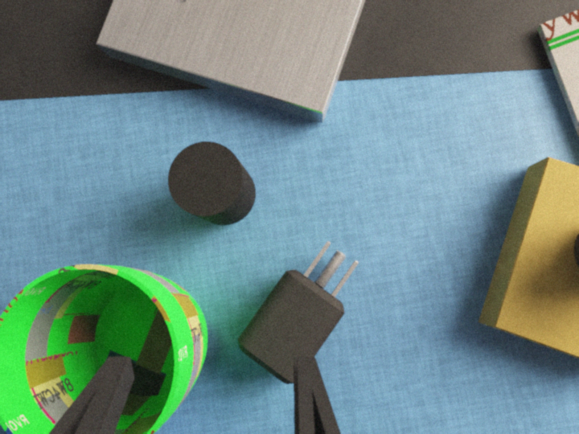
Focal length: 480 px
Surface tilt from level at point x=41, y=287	89°
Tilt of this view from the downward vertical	8°
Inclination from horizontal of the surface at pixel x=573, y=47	15°
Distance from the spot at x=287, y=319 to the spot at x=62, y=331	8.7 cm
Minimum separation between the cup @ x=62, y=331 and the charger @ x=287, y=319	1.3 cm
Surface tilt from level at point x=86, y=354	78°
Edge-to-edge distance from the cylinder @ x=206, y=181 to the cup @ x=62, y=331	2.5 cm
